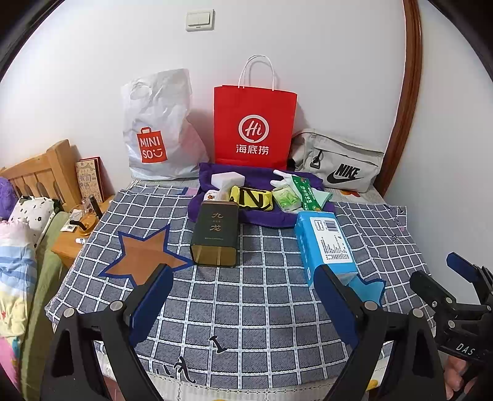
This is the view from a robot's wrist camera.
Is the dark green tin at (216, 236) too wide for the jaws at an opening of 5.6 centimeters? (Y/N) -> Y
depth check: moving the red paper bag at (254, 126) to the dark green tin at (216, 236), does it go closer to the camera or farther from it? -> closer
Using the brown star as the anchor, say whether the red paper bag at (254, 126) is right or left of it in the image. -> right
